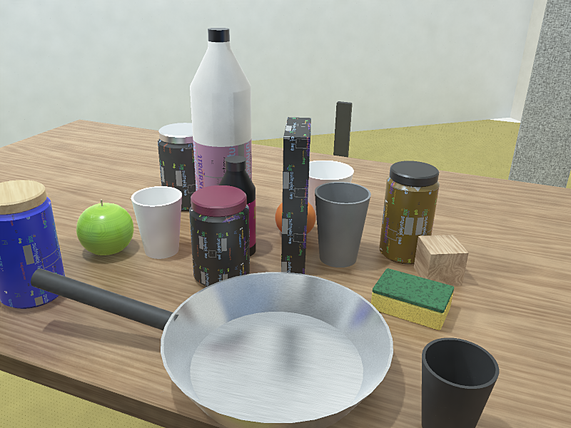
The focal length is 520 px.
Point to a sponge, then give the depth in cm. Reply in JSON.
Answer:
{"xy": [412, 298], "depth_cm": 63.4}

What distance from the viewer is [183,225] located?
0.869m

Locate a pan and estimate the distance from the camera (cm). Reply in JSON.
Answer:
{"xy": [260, 346], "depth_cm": 59.2}

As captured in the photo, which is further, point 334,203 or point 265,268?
point 265,268

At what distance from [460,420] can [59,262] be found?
1.646 ft

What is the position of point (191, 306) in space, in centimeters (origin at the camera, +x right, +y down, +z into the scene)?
(-10.8, 10.6, 60.1)

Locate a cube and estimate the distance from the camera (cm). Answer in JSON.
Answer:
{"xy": [441, 259], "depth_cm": 69.7}

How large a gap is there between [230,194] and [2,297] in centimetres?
30.8

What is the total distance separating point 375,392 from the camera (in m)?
0.537

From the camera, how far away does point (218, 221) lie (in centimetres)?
65.2

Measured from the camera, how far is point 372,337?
0.575 metres

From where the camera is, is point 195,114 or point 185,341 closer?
point 185,341

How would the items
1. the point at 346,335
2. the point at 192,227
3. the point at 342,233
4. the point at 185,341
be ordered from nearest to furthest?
the point at 185,341
the point at 346,335
the point at 192,227
the point at 342,233

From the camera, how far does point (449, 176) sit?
3.577ft

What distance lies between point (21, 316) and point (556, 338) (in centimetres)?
64.5

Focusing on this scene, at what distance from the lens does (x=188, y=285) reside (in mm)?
707

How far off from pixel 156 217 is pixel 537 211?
2.191 feet

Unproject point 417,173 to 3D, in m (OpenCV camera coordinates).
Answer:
(0.181, -0.055, 0.718)

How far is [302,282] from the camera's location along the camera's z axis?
0.651m

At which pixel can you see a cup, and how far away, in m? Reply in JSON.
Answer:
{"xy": [340, 221], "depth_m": 0.714}

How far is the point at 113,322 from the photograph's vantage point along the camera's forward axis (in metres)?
0.632
